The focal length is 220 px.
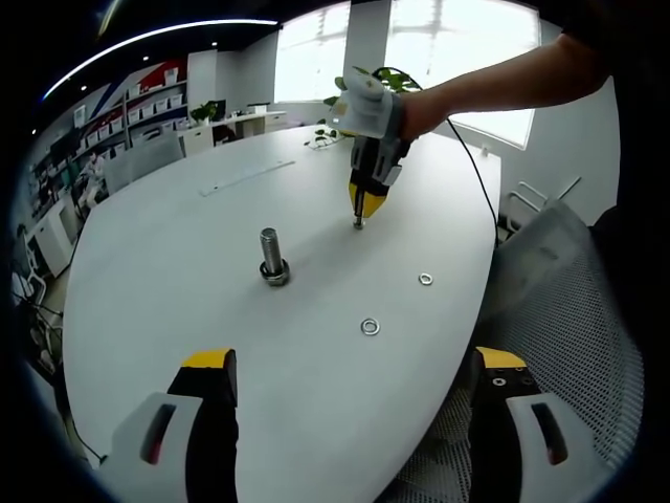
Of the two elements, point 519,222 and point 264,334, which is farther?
point 519,222

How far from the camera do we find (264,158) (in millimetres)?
637

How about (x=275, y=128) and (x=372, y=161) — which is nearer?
(x=372, y=161)

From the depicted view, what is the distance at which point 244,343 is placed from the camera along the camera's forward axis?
0.19 meters

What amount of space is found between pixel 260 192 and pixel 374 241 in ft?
0.92

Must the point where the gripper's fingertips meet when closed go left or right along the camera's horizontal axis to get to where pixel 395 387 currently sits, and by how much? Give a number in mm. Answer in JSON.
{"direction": "right", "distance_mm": 39}

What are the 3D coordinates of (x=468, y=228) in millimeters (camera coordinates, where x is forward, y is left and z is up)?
(391, -242, 55)

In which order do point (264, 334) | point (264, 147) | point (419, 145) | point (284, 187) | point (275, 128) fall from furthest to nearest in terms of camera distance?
1. point (275, 128)
2. point (419, 145)
3. point (264, 147)
4. point (284, 187)
5. point (264, 334)

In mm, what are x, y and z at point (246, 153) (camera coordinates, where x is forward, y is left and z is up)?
(700, 371, 383)

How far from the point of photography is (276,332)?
202 millimetres

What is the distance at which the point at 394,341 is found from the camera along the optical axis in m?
0.20

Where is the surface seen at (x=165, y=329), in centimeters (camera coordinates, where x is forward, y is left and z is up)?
(17.8, 20.3, -8.2)

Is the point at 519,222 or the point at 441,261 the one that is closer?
the point at 441,261

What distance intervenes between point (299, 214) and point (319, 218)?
3.8 cm

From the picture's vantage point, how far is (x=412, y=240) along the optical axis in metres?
0.34

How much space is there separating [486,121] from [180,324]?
2.71m

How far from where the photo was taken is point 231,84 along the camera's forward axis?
3238 mm

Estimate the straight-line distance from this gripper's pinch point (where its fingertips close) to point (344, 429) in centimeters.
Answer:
8.1

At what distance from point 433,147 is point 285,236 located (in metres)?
1.12

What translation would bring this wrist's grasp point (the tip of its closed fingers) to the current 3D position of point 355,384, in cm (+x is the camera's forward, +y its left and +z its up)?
(5.4, -0.4, -5.1)

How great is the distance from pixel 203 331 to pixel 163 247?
0.676 ft

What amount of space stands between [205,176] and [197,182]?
1.81 inches

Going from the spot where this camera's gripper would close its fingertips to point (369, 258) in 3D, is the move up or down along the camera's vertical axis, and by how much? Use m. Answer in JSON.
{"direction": "up", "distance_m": 0.057}

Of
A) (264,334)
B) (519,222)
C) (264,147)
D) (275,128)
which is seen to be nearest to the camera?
(264,334)

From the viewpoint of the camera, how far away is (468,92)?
190 millimetres

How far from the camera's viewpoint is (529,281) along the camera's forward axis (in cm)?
21.7

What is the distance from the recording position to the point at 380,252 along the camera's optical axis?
0.31 meters
